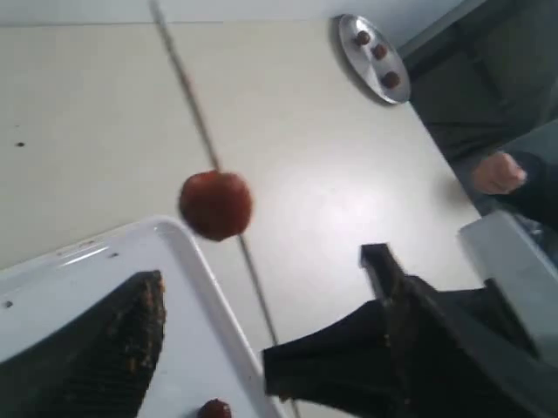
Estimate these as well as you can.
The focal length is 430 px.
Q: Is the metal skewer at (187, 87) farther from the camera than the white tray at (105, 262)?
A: Yes
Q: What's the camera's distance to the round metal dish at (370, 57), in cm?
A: 83.5 centimeters
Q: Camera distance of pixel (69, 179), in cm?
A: 36.3 centimeters
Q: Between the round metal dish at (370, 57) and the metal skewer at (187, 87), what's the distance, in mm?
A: 467 millimeters
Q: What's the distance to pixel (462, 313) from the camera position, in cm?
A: 9.4 centimeters
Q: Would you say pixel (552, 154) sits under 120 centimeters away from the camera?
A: No
